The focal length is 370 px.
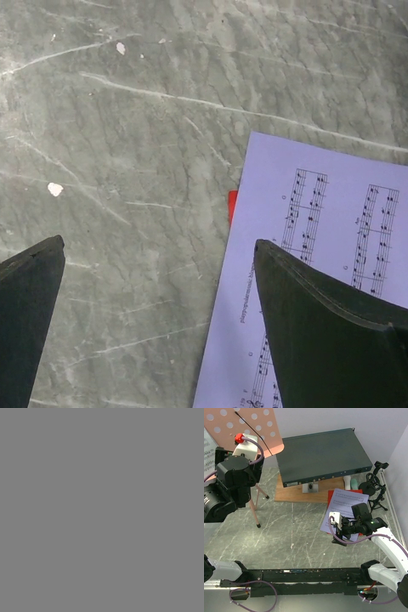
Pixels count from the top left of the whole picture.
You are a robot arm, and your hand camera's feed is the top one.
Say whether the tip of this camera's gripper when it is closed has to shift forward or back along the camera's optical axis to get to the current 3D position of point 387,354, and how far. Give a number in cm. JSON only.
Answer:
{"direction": "back", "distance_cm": 8.8}

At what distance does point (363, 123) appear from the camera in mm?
273

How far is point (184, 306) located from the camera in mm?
258

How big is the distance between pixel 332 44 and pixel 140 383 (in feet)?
0.903

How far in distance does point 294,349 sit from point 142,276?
16.5 centimetres

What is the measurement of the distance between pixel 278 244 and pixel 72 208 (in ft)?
0.473

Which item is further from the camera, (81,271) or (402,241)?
(402,241)

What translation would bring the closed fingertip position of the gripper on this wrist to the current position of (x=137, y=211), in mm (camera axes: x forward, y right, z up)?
(104, -26, 13)

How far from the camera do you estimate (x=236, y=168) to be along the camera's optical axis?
0.855ft

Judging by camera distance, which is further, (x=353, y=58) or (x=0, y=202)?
(x=353, y=58)

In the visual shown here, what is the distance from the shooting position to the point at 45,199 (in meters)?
0.243

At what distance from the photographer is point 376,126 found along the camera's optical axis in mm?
274

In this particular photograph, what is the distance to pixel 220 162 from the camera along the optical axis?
0.259 m

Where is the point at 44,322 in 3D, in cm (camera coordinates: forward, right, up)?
(12.5, -5.6, -4.2)

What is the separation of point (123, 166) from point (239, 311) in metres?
0.128

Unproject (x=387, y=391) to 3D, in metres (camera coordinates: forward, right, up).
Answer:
(0.063, 0.030, -0.031)

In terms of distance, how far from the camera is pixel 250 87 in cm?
26.1

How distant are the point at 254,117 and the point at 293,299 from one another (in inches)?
7.11

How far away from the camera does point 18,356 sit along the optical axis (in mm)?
103

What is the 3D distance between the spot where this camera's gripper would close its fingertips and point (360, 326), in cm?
9.3

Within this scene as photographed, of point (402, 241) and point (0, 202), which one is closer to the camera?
point (0, 202)

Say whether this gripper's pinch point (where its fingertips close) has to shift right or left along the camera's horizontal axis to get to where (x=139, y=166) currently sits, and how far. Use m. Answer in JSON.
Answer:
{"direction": "left", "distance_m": 0.025}

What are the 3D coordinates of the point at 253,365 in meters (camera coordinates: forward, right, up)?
(0.259, 0.034, -0.111)

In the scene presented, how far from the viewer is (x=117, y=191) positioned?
0.250 metres

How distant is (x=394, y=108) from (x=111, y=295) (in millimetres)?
241
